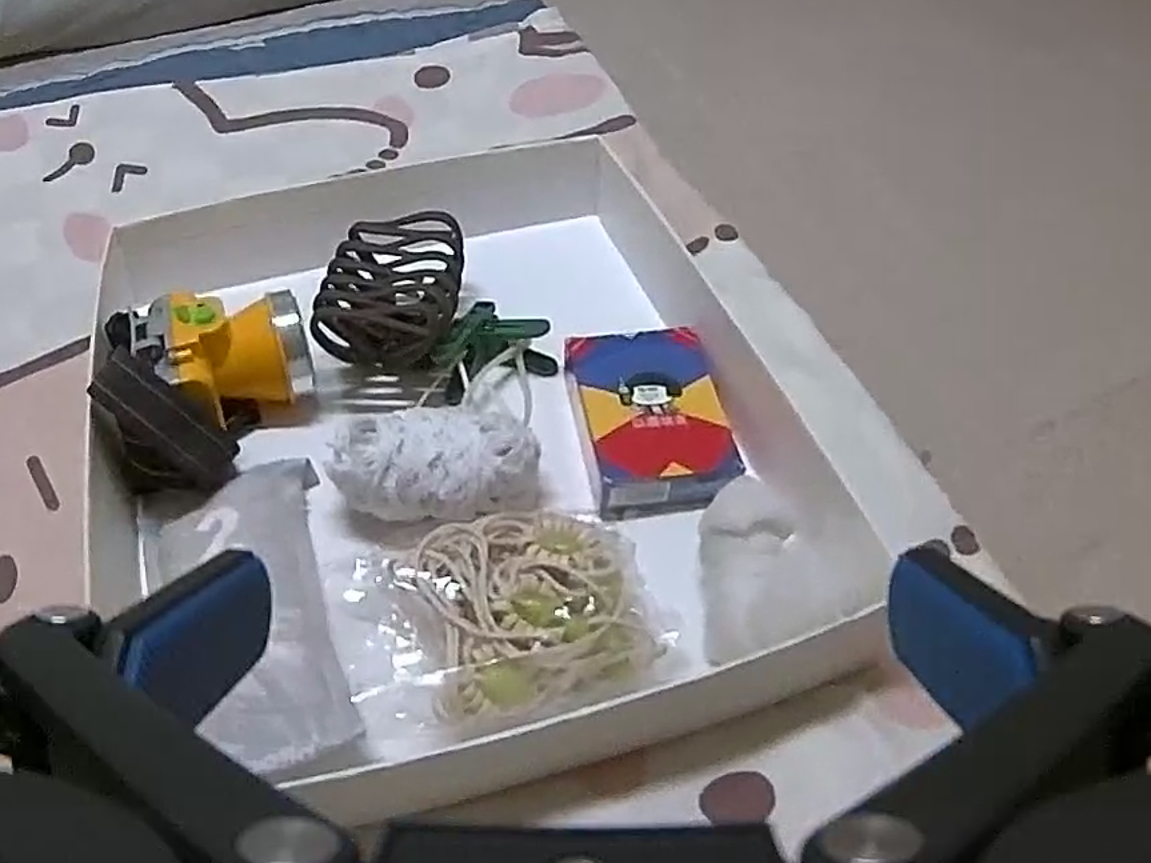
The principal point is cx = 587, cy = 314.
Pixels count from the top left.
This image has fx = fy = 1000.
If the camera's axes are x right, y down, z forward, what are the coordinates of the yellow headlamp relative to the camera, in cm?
(-15.4, 1.9, 40.7)
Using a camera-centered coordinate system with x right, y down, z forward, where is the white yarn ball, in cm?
(-5.7, 5.6, 36.6)
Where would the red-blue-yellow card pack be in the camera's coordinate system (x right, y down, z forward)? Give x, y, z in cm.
(2.7, 5.1, 40.4)
